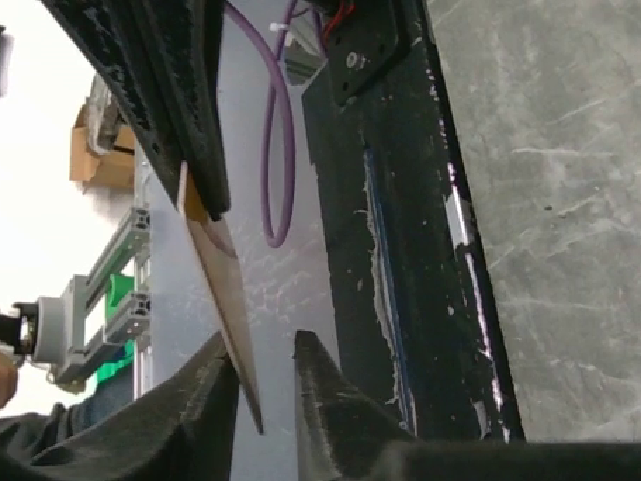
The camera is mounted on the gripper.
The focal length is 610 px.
how far away is the spot at pixel x=99, y=391 from the spot at pixel x=480, y=110
Use inches. No need to be exact.
Answer: 35 inches.
What's the camera's distance to the spot at pixel x=513, y=125 (inches)? No need to be exact.
Answer: 12 inches.
Of the two, the spot at pixel x=399, y=116 and the spot at pixel x=480, y=110, which is closest to the camera?
Answer: The spot at pixel x=480, y=110.
Work out which of the spot at pixel x=99, y=391 and the spot at pixel x=633, y=290 is closer to the camera.
Answer: The spot at pixel x=633, y=290.
